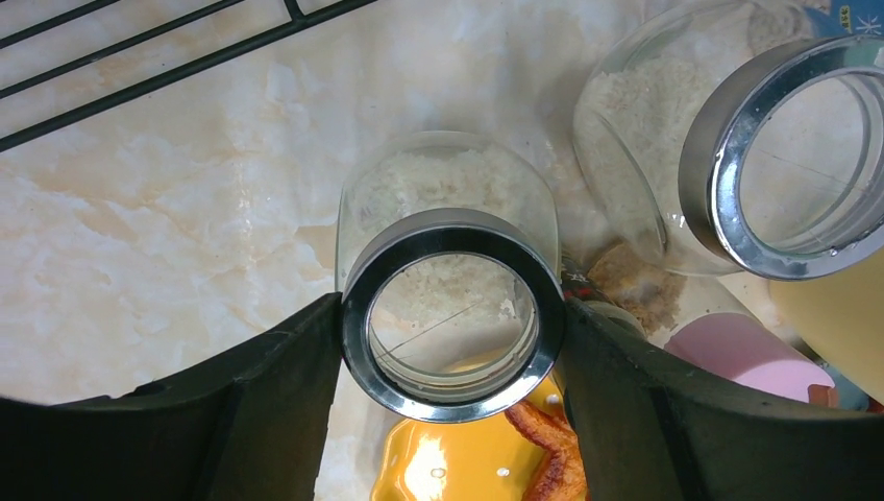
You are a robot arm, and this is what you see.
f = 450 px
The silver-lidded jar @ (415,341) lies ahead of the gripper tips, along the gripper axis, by 4 cm.
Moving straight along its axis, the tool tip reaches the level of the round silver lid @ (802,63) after 3 cm.
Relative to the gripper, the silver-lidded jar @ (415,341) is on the left.
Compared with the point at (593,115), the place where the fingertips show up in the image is lower.
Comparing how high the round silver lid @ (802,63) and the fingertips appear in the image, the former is higher.
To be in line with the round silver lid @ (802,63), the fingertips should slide 9 cm to the right.
